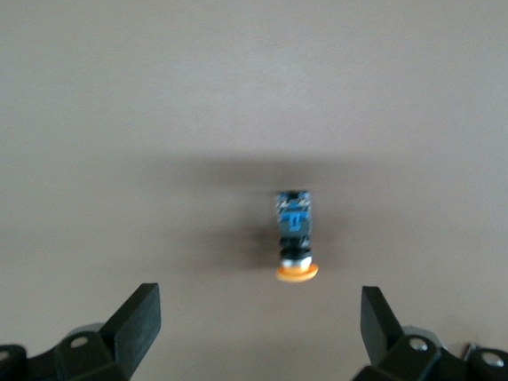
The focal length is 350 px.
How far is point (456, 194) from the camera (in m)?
0.345
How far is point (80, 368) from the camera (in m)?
0.095
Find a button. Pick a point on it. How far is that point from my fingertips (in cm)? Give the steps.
Where the fingertips would meet: pixel (263, 294), depth: about 16.4 cm
Button: pixel (295, 242), depth: about 31.3 cm
Forward = object depth - fingertip depth = 31.3 - 16.4 = 14.9 cm
Right of the fingertips: about 1.9 cm
Down from the fingertips: about 0.7 cm
Total distance = sqrt(forward^2 + right^2 + down^2) = sqrt(14.9^2 + 1.9^2 + 0.7^2) = 15.0 cm
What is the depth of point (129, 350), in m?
0.121
